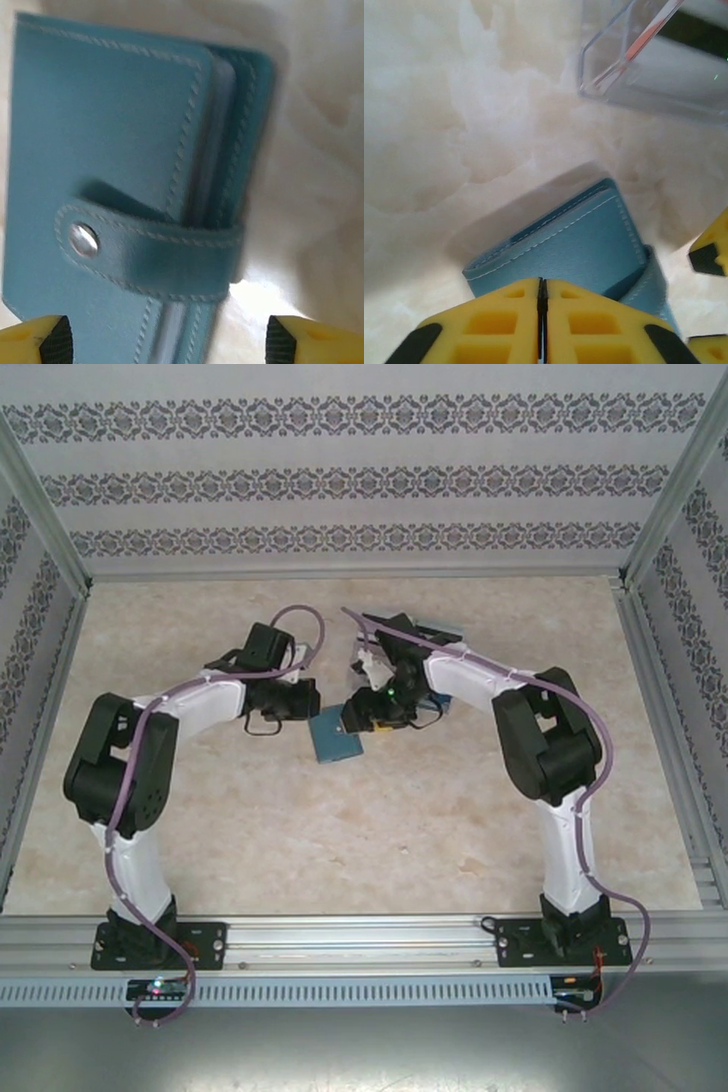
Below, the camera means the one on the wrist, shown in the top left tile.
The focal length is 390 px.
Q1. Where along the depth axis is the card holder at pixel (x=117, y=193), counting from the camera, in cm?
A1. 9.9 centimeters

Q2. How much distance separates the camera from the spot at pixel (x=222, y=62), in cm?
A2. 8.6 centimeters

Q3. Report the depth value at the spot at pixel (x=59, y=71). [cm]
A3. 10.5 centimeters

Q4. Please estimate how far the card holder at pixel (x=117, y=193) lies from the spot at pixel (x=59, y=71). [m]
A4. 0.037 meters

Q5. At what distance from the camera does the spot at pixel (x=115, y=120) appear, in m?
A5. 0.096 meters

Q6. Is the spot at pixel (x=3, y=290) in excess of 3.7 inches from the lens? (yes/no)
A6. Yes

